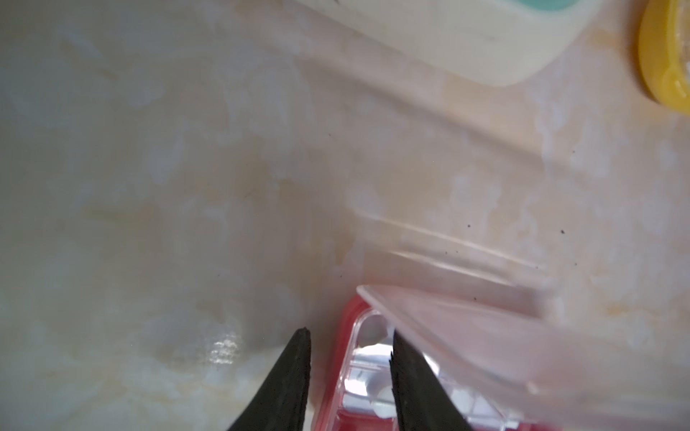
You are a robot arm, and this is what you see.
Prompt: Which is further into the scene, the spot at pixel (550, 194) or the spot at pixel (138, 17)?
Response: the spot at pixel (550, 194)

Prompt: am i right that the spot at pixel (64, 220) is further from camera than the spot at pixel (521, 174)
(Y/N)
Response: N

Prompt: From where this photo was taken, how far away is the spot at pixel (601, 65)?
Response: 113 mm

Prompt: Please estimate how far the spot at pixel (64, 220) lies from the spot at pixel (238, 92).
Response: 70 mm

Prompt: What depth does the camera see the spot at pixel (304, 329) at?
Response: 94 mm

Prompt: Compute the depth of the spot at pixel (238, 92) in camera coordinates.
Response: 85 mm

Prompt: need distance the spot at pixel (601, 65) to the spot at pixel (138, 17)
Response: 190 mm

